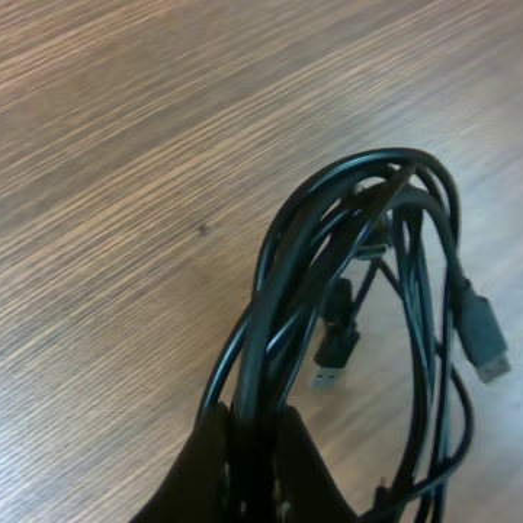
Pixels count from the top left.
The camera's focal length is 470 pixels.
Q1. Not the length, the width: how wide is the plug?
A1. 14 mm

